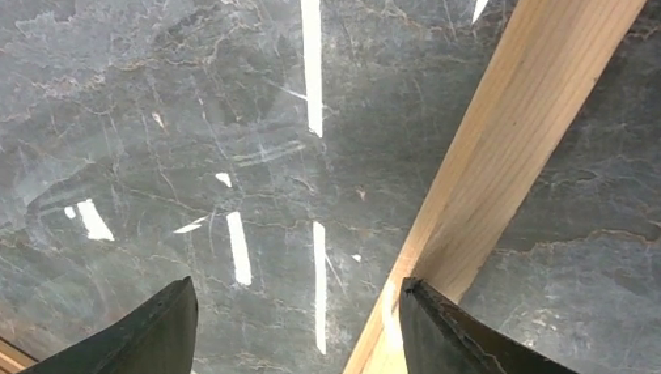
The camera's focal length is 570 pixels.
Estimate how far the spot at pixel [568, 215] lies from the spot at pixel [317, 42] in the physical scene. Answer in inches. Somewhere around 3.1 in.
I need to know which is nearer the camera, the spot at pixel [312, 26] or the spot at pixel [165, 220]. The spot at pixel [312, 26] is nearer.
Is the spot at pixel [96, 42] farther from the camera than the spot at pixel [508, 18], or is it the other way around? The spot at pixel [96, 42] lies farther out.
Depth of the spot at pixel [395, 96] from the viewer in inches? 5.9 in.
For this image, is the spot at pixel [568, 215] less than 14 in away from the camera? yes
What's the camera's distance to the spot at pixel [317, 42] in inches? Depth: 6.0 in.
